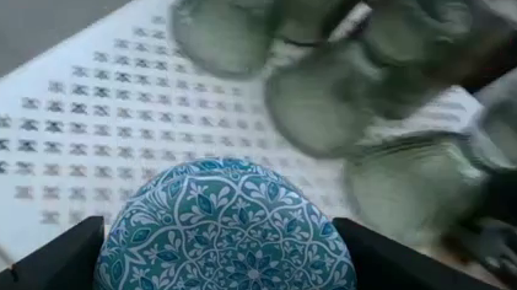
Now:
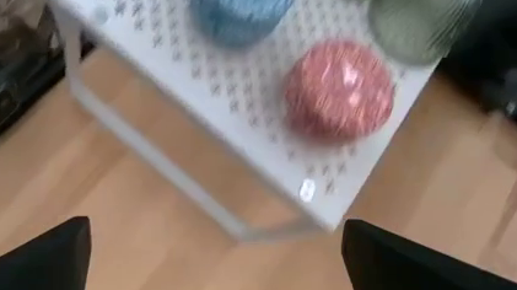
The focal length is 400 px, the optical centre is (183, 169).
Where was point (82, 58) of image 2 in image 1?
out of view
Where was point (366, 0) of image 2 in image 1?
[340, 160]
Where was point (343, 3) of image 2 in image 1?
[312, 159]
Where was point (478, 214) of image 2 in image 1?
out of view
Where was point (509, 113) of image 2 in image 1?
[491, 267]
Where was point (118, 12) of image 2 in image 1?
out of view
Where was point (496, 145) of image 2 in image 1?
out of view
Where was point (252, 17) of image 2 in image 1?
hidden
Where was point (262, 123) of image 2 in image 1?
out of view
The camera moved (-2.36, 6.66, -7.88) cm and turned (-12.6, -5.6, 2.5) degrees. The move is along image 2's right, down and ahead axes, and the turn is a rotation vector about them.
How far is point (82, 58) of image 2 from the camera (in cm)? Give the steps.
Same point in image 1: out of view, so can't triangulate
Depth: about 40.3 cm
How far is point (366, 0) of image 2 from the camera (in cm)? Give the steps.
Same point in image 1: (340, 160)
Lens distortion: small
Without the rotation = (340, 160) rotated by (12.6, 5.6, -2.5) degrees = (391, 59)
Disparity in y = 59 - 0 = 59 px
Pixels from centre = 59 - 169 = -110 px
Depth = (focal length * move down - pixels from centre * move ahead) / disparity = (400 * 6.66 - (-110) * (-7.88)) / 59 = (2664 - 866.8) / 59 = 1797.2 / 59 = 30.5 cm
